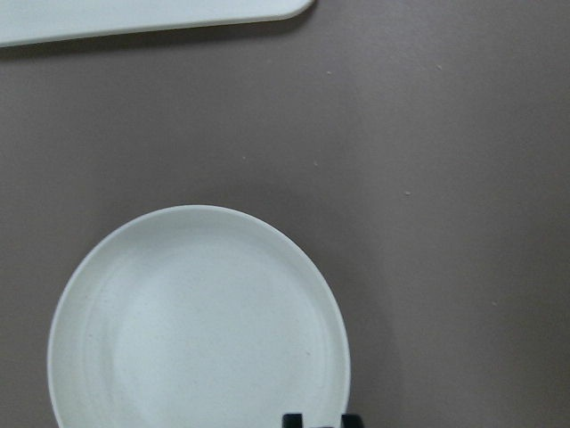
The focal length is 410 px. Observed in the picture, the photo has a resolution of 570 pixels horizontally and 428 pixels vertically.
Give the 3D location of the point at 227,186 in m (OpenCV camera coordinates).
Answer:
(-0.043, -0.019, 0.303)

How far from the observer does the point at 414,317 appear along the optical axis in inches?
11.12

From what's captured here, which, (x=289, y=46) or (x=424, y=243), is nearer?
(x=424, y=243)

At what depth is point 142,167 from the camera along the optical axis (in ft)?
1.02

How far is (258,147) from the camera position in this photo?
0.997 feet

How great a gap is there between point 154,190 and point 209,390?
149mm

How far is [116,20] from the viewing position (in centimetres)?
32.3

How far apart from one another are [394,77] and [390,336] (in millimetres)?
185

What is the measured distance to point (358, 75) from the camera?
303 millimetres

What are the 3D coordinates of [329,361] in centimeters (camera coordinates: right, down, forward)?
(2.9, 9.9, 27.4)

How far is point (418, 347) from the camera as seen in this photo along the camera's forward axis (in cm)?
28.0

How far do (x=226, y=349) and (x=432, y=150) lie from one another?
0.664 ft

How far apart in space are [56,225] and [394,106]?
0.879ft

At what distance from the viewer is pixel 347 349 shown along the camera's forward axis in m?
0.26

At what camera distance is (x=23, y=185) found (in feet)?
1.04

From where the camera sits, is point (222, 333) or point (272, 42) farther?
point (272, 42)

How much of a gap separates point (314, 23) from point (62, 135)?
21.2cm

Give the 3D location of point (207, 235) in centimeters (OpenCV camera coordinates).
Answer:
(-5.6, 1.6, 29.3)

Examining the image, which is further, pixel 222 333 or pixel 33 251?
pixel 33 251

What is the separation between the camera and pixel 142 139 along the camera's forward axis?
31.3 centimetres

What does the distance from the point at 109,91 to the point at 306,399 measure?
0.27 metres
